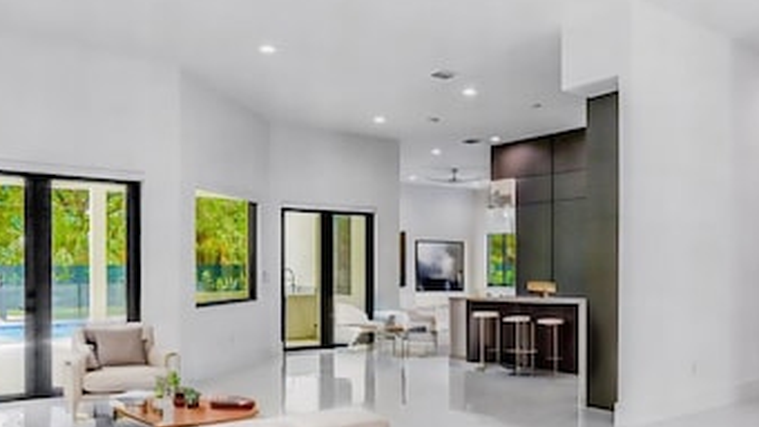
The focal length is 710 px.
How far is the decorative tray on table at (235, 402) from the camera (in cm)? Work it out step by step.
Endpoints: (207, 403), (256, 403)
Real size ≈ 32.6 cm
Size in the image = 256 − 207 = 49 px
Depth = focal length × real size / size in the image = 710 × 32.6 / 49 = 472.4 cm
